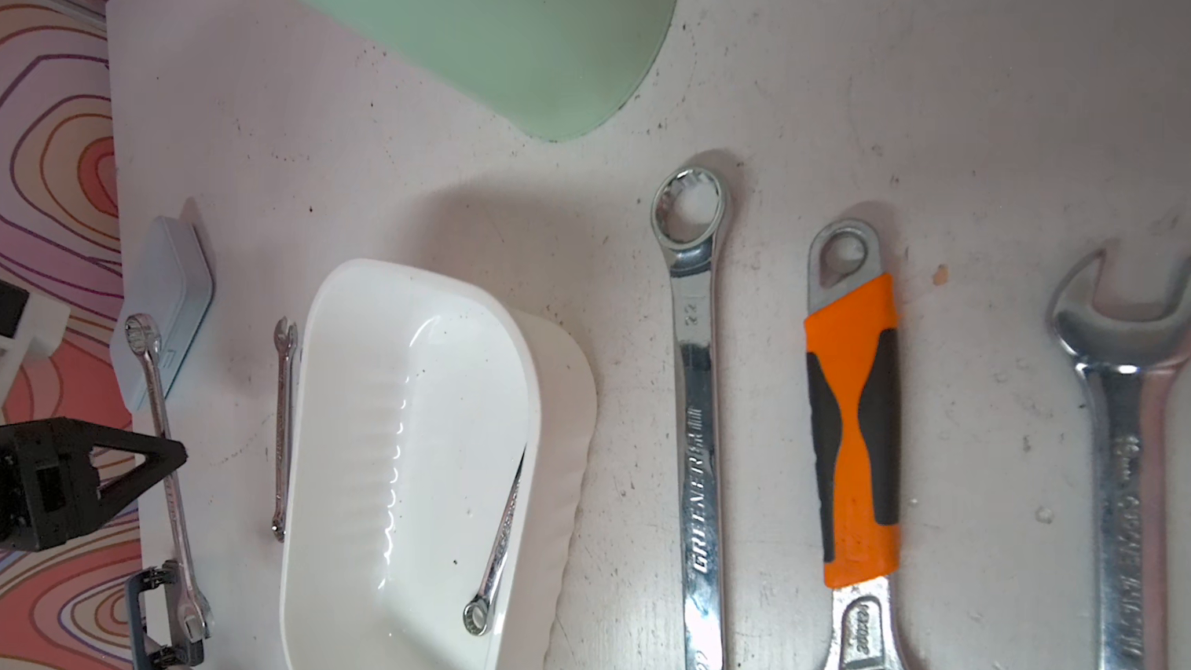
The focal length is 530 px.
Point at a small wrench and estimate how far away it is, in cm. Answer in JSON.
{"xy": [284, 336], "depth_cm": 42.3}
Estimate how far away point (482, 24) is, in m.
0.178
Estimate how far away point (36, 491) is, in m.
0.295
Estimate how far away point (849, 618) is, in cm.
19.5
